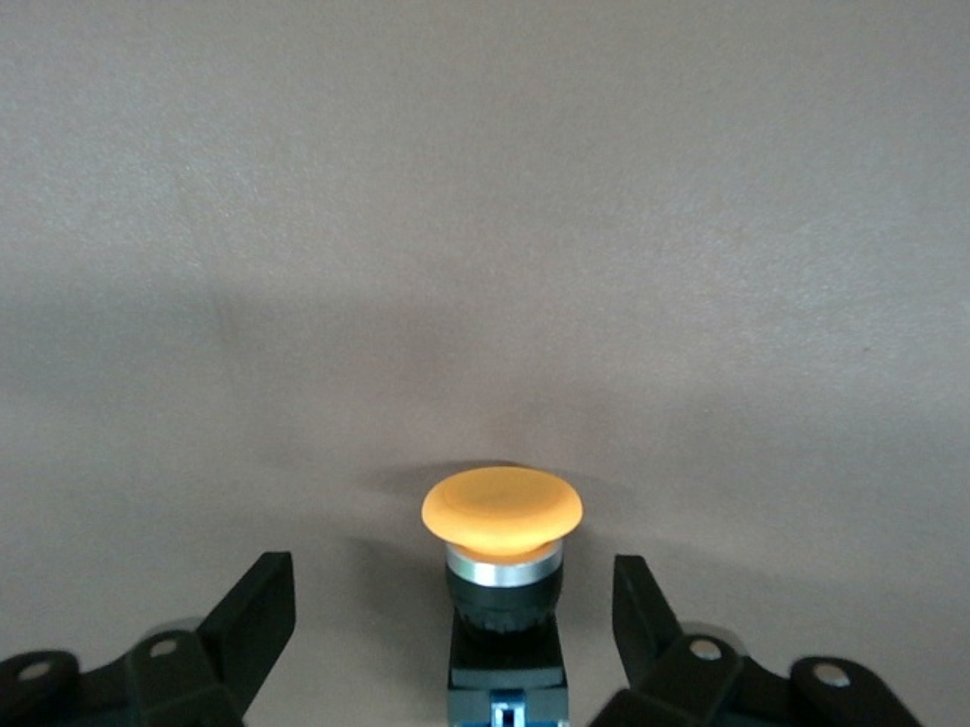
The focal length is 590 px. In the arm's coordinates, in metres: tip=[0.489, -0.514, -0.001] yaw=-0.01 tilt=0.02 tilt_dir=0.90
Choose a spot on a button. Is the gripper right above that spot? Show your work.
Button: pixel (500, 511)
Where the gripper would land: (452, 591)
Error right in the picture ≈ 0.014 m
Error up in the picture ≈ 0.032 m
Picture right, in the arm's axes = (cos(yaw), sin(yaw)) = (cos(-0.01), sin(-0.01)) = (1.000, -0.010)
Picture up, in the arm's axes = (-sin(yaw), cos(yaw)) = (0.010, 1.000)
Move = error right · picture right + error up · picture up = 0.014 · (1.000, -0.010) + 0.032 · (0.010, 1.000) = (0.014, 0.032) m
Target = tip + move = (0.489, -0.514) + (0.014, 0.032) = (0.503, -0.482) m
Distance to move = √(0.014² + 0.032²) = 0.035 m
Lined up (within 0.02 m)? 0.035 ≥ 0.02, so no
